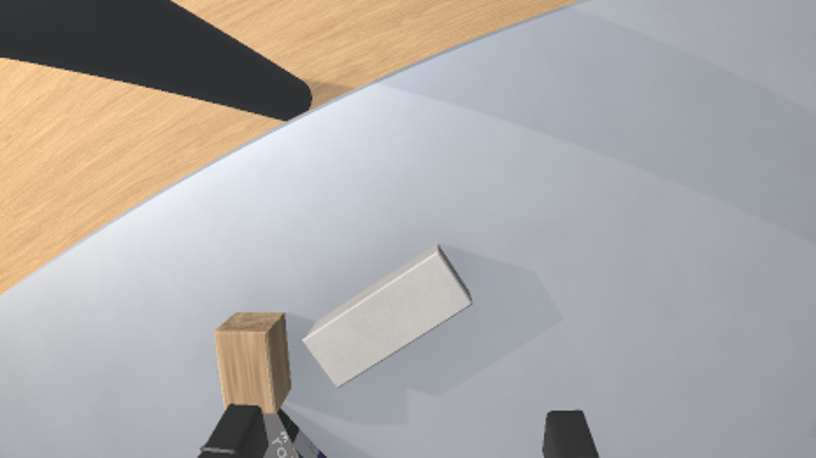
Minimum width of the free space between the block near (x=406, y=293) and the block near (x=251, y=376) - 13 mm
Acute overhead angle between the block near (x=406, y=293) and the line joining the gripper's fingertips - 33 degrees
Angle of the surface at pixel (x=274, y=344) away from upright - 2 degrees
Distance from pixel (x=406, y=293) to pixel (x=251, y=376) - 76 mm
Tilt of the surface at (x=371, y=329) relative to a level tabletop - 0 degrees
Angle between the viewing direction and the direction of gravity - 7 degrees
